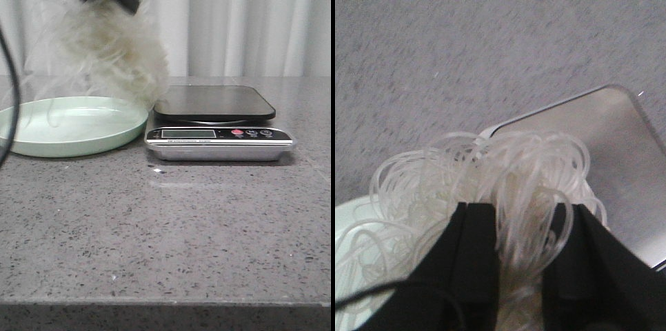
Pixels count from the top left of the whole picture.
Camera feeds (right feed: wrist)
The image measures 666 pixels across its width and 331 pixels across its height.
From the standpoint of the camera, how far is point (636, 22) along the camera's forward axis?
38.7 centimetres

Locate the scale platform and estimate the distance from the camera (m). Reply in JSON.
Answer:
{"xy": [625, 180], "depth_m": 0.262}

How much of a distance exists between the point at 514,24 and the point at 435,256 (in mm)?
324

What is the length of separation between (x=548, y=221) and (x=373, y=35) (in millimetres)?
297

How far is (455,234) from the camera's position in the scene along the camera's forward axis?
95 mm

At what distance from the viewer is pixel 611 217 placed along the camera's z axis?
250mm

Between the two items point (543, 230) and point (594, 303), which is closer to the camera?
point (594, 303)

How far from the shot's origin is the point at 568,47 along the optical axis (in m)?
0.357

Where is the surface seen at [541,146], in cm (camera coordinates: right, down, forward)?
(1.7, -0.8, 13.7)

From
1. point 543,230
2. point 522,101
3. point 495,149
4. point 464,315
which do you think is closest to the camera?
point 464,315

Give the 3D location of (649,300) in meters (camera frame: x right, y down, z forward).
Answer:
(0.029, 0.026, 0.065)

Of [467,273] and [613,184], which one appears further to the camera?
[613,184]

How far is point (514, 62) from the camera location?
1.112 feet

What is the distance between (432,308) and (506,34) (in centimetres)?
32.8

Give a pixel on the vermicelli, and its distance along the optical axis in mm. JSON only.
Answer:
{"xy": [506, 173], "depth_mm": 122}

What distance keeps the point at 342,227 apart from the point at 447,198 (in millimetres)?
122

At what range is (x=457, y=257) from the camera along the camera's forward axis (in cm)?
8.6

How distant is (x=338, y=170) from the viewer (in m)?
0.273

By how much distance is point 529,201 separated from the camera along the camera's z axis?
0.360 ft
